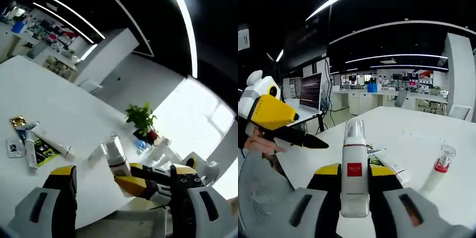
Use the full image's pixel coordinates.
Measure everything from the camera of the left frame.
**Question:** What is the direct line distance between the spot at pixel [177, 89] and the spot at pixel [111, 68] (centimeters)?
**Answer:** 191.0

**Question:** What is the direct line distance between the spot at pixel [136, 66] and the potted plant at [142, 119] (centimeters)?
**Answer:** 272.9

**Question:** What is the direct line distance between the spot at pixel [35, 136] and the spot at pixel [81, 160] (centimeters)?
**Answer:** 19.6

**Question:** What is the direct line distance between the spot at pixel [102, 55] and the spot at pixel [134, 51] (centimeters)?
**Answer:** 163.0

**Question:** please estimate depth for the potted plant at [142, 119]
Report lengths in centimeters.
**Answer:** 107.9

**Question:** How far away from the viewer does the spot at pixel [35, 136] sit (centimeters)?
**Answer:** 27.0

